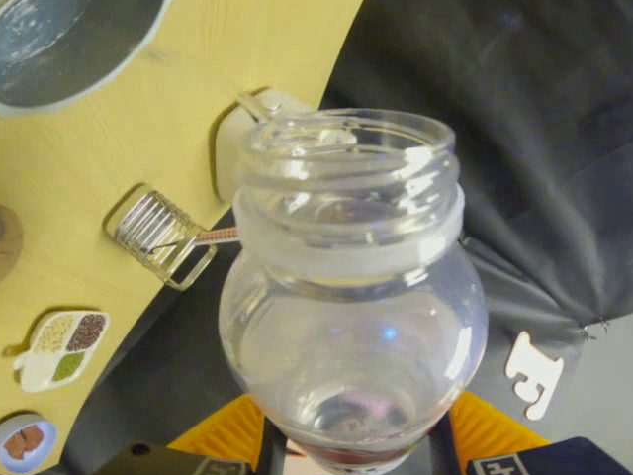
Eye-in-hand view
I'd like the distance from the camera to the surface at (x=531, y=278). In inches, please. Answer in JSON.
Answer:
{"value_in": 34.6}
Tell me by how much the surface at (x=575, y=239) is farther from the camera than the surface at (x=178, y=37). In inches, please. Answer in JSON.
Answer:
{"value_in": 19.7}
How far is the surface at (x=538, y=413) from me, looking through this camera? In inches, please. Answer in JSON.
Answer:
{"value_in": 27.1}
Determine whether the surface at (x=496, y=397) or the surface at (x=192, y=163) is closer to the camera. Answer in JSON.
Answer:
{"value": "surface at (x=192, y=163)"}
Please tell me the depth of the surface at (x=498, y=271) as seen from the camera. In inches, please. Answer in JSON.
Answer:
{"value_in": 34.5}
